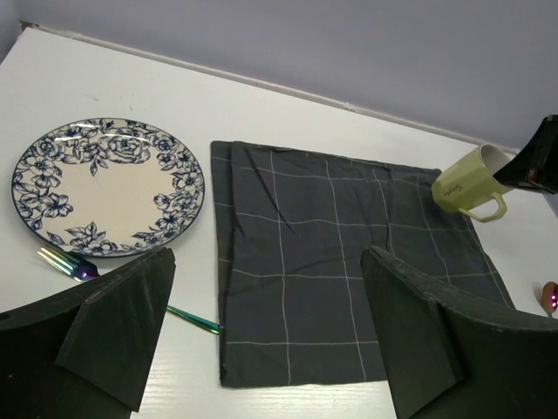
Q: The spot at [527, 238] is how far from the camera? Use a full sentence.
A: The spot at [527, 238] has a depth from the camera of 0.681 metres.
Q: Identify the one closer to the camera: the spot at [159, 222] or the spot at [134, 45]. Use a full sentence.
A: Out of the spot at [159, 222] and the spot at [134, 45], closest to the camera is the spot at [159, 222].
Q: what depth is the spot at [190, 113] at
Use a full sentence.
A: The scene depth at the spot at [190, 113] is 0.561 metres.
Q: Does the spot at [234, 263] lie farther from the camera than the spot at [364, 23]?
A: No.
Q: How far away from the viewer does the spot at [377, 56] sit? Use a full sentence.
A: In camera coordinates, the spot at [377, 56] has a depth of 0.663 metres.
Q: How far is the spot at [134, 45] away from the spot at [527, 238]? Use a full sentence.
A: The actual distance between the spot at [134, 45] and the spot at [527, 238] is close to 0.846 metres.
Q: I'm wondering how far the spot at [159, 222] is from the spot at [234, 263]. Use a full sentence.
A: As the crow flies, the spot at [234, 263] to the spot at [159, 222] is 0.107 metres.
